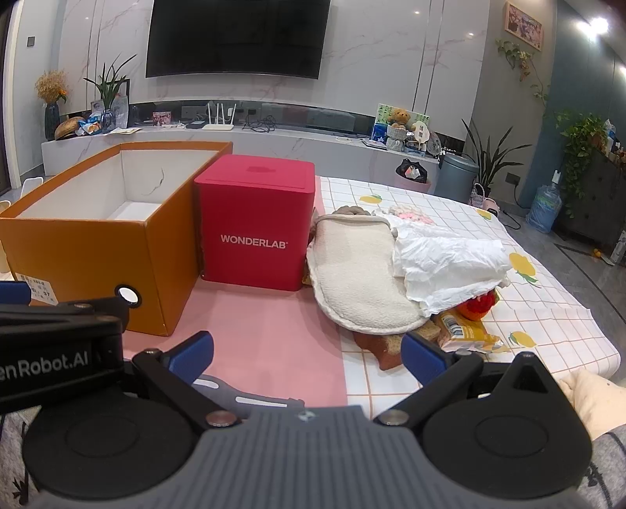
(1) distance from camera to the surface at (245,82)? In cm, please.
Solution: 161.2 cm
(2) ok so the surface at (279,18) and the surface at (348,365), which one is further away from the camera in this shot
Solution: The surface at (279,18)
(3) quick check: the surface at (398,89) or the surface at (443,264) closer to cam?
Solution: The surface at (443,264)
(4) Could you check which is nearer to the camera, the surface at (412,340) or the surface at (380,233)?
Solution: The surface at (412,340)
